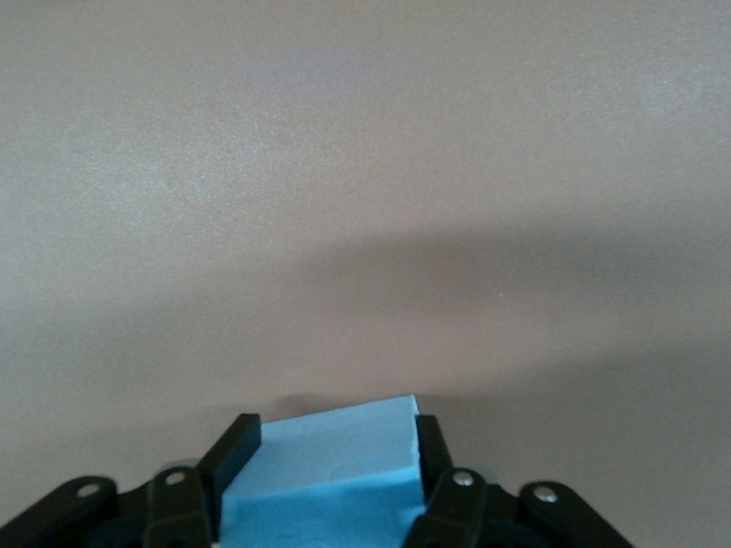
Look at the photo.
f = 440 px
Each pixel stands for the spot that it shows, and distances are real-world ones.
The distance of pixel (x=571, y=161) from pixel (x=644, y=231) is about 37 mm.
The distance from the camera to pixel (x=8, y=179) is 165 mm.
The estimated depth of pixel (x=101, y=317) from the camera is 171 mm.
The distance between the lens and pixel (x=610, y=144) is 155 mm.
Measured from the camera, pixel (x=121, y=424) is 176 mm away.
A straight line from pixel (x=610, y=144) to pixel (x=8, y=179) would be 222 mm long.
